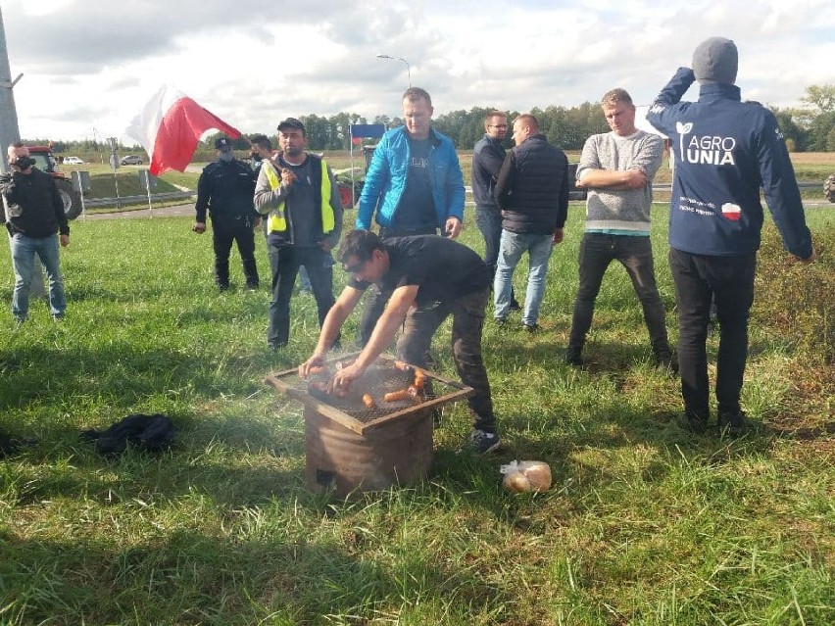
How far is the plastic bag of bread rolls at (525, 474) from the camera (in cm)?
331.4
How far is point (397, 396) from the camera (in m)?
3.27
